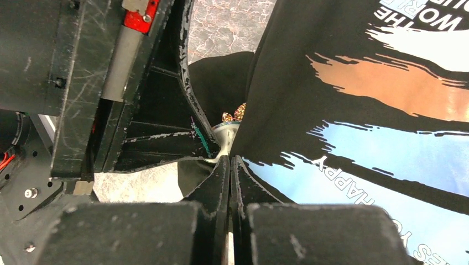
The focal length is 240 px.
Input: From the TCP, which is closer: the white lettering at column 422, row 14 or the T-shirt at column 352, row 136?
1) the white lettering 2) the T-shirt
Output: 2
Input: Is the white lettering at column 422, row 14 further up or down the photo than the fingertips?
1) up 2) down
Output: 1
